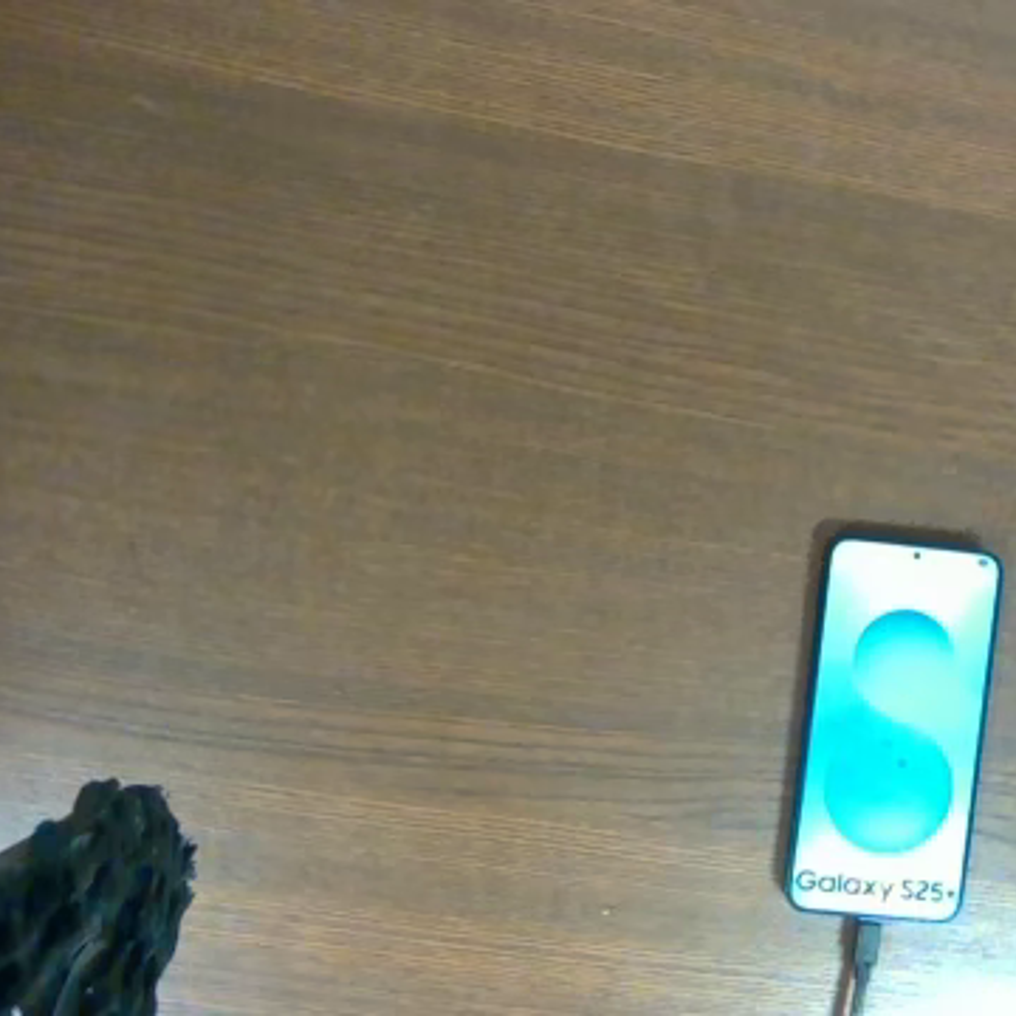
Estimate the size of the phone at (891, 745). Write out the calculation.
Actual size ≈ 15.6 cm
Edge pixels: (873, 914), (913, 544)
Size in pixels = √((913 − 873)² + (914 − 544)²) = 372 px
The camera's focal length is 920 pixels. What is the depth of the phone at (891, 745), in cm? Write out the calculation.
Depth = focal length × actual size / size in pixels = 920 × 15.6 / 372 = 38.6 cm
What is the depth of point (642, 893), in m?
0.383
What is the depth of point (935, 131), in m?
0.390
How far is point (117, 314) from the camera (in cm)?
36.5
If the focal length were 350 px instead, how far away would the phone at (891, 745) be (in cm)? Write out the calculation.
Depth = focal length × actual size / size in pixels = 350 × 15.6 / 372 = 14.7 cm
